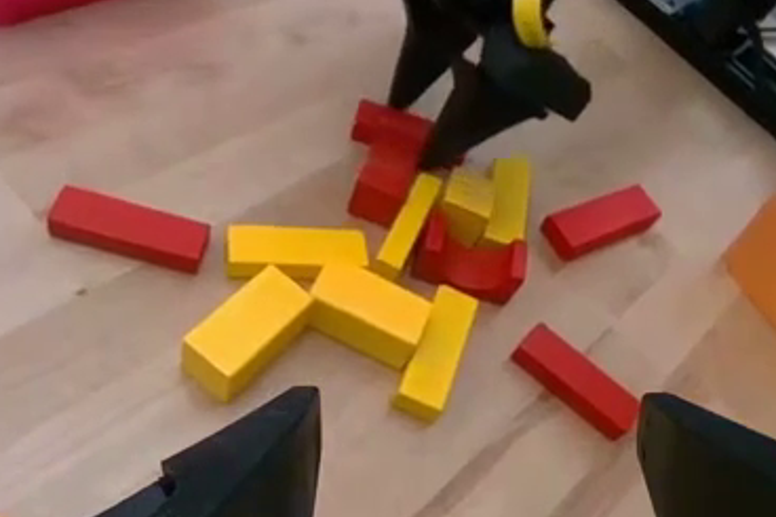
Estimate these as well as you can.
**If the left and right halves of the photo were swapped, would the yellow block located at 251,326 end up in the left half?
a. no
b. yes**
a.

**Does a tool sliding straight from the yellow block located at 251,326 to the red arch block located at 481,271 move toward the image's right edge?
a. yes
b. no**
a.

